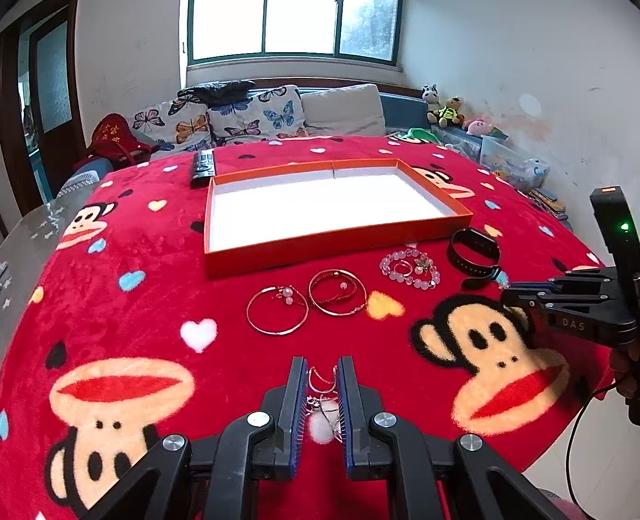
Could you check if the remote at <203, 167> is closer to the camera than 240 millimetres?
no

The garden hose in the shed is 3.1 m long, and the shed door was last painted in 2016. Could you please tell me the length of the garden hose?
The garden hose is 3.1 m long.

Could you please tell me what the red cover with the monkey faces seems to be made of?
Soft, plush fabric

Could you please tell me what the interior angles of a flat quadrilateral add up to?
The interior angles of a flat quadrilateral add up to 360 degrees.

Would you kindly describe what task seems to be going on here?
A robot gripper seems to be picking up jewellery, perhaps to place it in the shallow box.

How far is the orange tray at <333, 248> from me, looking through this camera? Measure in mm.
279

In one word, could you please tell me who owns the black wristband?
Unknown

